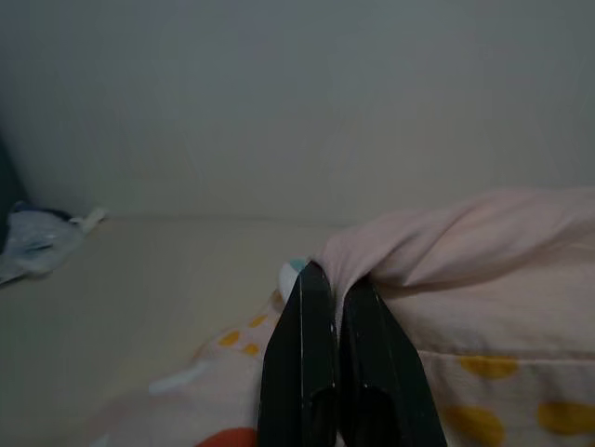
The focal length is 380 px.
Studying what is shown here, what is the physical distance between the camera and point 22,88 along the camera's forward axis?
88.2 centimetres

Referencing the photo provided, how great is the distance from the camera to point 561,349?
85 millimetres

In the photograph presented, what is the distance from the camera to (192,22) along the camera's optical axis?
795 mm

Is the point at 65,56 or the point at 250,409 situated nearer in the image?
the point at 250,409

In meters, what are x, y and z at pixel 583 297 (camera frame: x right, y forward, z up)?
(0.072, 0.094, -0.020)

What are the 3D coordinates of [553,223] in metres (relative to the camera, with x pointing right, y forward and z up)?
(0.070, 0.101, -0.002)

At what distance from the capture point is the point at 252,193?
3.106ft

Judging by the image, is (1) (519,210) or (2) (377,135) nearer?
(1) (519,210)

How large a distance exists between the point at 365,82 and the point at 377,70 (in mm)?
35

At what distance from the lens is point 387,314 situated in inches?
3.22

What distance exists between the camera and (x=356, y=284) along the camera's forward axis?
0.293 ft

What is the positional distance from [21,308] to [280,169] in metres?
0.628

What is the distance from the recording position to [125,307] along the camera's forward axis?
776 mm

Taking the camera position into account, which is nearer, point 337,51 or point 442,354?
point 442,354

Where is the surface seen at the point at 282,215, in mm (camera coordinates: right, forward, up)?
(-34, 969, 7)

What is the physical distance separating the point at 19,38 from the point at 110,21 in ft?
0.707

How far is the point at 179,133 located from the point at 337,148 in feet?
1.224

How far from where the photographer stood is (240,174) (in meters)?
0.926

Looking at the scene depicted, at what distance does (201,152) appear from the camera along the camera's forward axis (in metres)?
0.909

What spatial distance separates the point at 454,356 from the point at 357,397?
39mm

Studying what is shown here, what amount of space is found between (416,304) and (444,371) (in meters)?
0.017
